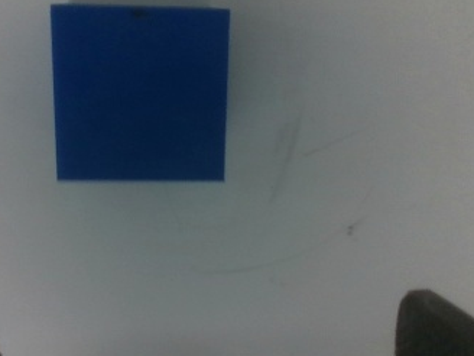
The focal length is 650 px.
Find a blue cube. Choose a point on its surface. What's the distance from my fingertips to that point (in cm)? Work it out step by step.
Where the fingertips would meet: at (202, 353), depth ~ 11.9 cm
Blue cube: at (139, 93), depth ~ 19.8 cm
Ahead = object depth - fingertip depth = 19.8 - 11.9 = 7.9 cm
Right of the fingertips ~ -1.6 cm
Down from the fingertips ~ -5.8 cm
Straight-line distance = sqrt(ahead**2 + right**2 + down**2) = sqrt(7.9**2 + (-1.6)**2 + (-5.8)**2) = 9.9 cm
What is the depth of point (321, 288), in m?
0.26
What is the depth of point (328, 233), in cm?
25.7
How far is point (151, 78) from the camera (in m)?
0.20
